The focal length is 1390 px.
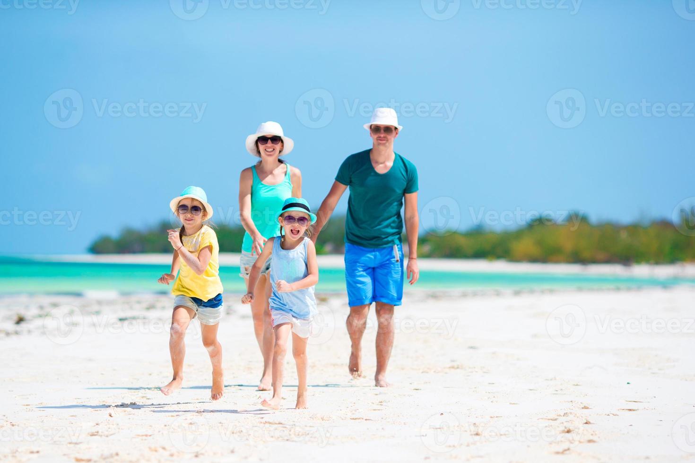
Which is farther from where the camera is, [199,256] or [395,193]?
[395,193]

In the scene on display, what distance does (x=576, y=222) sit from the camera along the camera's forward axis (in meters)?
71.5

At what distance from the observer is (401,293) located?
35.6 ft

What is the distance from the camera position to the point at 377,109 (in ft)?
34.6

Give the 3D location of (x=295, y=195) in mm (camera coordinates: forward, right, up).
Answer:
(10422, -389, 268)

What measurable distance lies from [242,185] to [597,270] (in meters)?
58.2

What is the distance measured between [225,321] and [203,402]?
10.7 metres

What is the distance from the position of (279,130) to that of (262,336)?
5.10ft

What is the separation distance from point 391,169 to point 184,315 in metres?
2.49

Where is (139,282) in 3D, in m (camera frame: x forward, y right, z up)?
(42.81, -6.43, -1.57)

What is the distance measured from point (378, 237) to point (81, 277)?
39.7 m

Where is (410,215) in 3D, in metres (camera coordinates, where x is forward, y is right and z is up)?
(10.85, 0.49, 0.13)

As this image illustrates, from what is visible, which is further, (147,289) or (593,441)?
(147,289)

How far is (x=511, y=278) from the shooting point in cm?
5462

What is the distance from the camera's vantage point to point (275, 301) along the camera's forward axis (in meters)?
8.48

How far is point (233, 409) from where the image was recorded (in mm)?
8273

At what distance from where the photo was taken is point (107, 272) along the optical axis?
185ft

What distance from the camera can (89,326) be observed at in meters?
17.9

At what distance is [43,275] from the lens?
170 ft

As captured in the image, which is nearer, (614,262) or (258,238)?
(258,238)

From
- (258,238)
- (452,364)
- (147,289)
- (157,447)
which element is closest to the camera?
(157,447)

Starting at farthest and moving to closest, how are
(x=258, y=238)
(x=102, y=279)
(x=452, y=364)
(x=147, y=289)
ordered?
(x=102, y=279)
(x=147, y=289)
(x=452, y=364)
(x=258, y=238)

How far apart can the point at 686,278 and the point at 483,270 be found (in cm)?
1728
